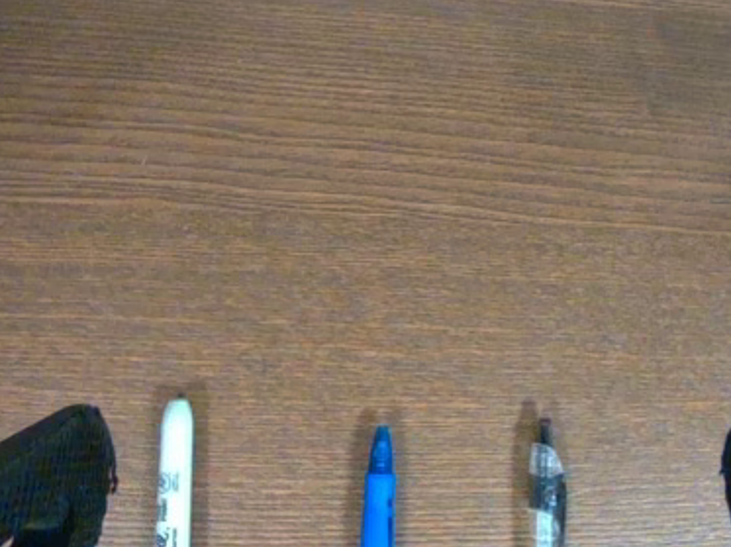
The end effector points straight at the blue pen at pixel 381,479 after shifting 0.017 m to the left and 0.117 m down.
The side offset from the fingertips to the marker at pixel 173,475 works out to 0.092 m to the left.
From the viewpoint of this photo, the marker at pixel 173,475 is 0.228 m away.
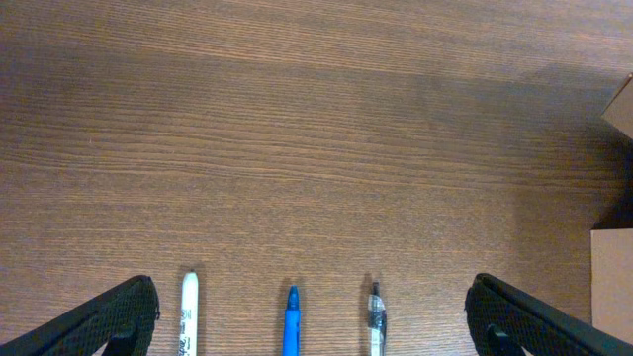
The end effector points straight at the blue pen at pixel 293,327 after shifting 0.017 m to the left and 0.124 m down.
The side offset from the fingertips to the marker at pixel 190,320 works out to 0.090 m to the left.
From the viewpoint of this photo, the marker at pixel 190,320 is 0.226 m away.
